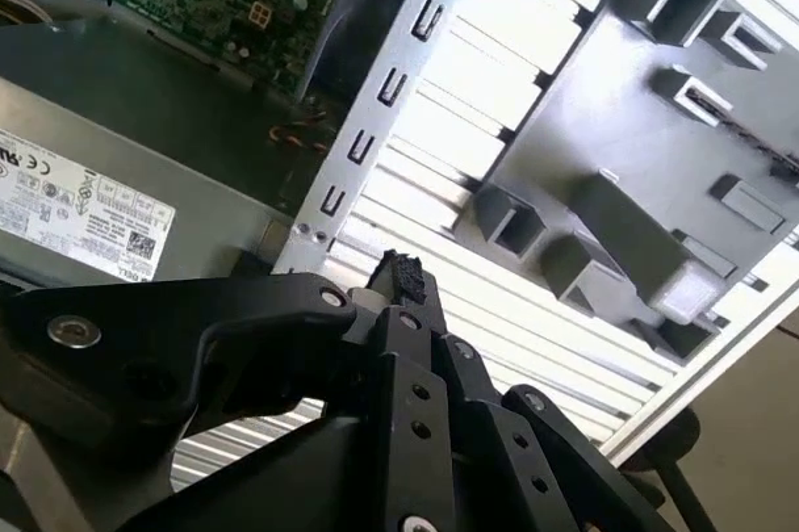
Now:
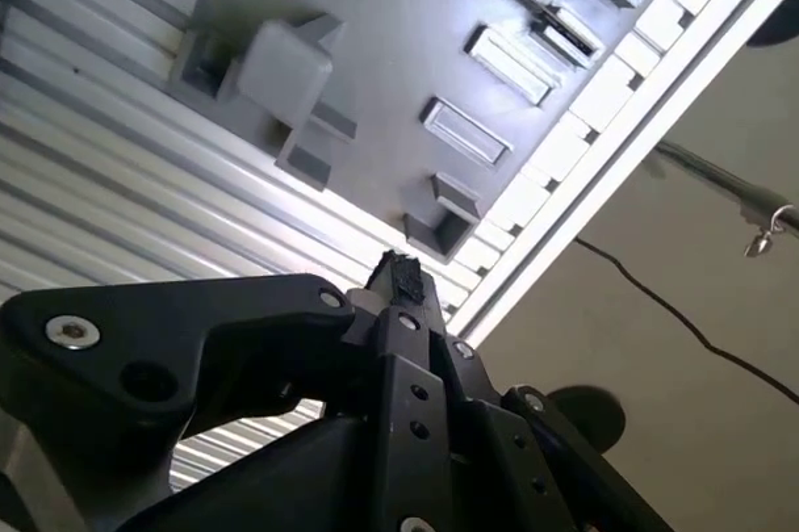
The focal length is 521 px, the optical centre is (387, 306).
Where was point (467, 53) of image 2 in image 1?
[713, 195]
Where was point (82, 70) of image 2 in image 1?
[378, 224]
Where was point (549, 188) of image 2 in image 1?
[759, 289]
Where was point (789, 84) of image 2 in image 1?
out of view
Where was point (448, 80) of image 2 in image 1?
[693, 216]
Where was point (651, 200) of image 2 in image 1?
hidden
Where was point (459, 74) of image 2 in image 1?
[703, 211]
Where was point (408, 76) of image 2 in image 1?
[659, 215]
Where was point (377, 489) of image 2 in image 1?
on the gripper
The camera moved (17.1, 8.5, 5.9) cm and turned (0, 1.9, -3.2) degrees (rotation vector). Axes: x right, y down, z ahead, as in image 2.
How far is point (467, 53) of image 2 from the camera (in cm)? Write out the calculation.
Match in image 1: (713, 195)
Lens distortion: small
Without the rotation = (713, 195) rotated by (0, -1.9, 3.2) degrees = (695, 215)
Parallax in x = 695 − 467 = 228 px
Pixels from centre = 695 − 387 = 308 px
Depth = (focal length × move right − pixels from centre × move ahead) ÷ parallax = (521 × 17.1 − 308 × 5.9) ÷ 228 = (8909.1 − 1817.2) ÷ 228 = 7091.9 ÷ 228 = 31.1 cm
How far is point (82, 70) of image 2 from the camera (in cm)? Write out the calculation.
Match in image 1: (378, 224)
Lens distortion: small
Without the rotation = (378, 224) rotated by (0, -1.9, 3.2) degrees = (365, 223)
Parallax in x = 365 − 82 = 283 px
Pixels from centre = 365 − 387 = -22 px
Depth = (focal length × move right − pixels from centre × move ahead) ÷ parallax = (521 × 17.1 − (-22) × 5.9) ÷ 283 = (8909.1 − (-129.8)) ÷ 283 = 9038.9 ÷ 283 = 31.9 cm
